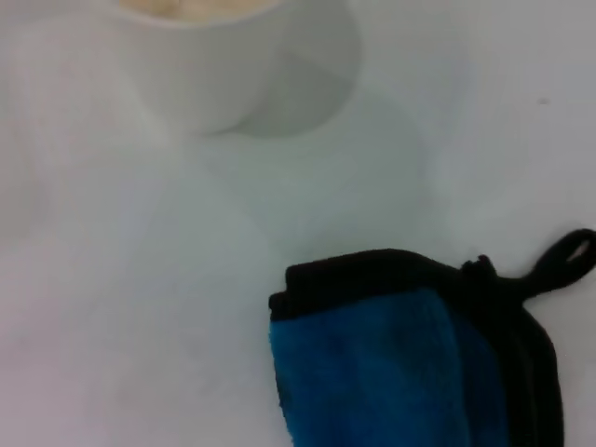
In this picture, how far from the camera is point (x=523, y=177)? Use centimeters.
21.7 cm.

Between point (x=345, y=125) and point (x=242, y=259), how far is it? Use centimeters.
6.4 cm.

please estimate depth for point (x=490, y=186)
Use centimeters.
21.5 cm.

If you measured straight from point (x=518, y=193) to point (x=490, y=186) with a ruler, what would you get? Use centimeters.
1.1 cm.

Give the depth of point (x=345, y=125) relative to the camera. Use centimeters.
21.5 cm.

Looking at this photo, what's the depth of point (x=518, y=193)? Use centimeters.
21.5 cm.

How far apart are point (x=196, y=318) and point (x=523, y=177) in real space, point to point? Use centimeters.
13.3 cm.

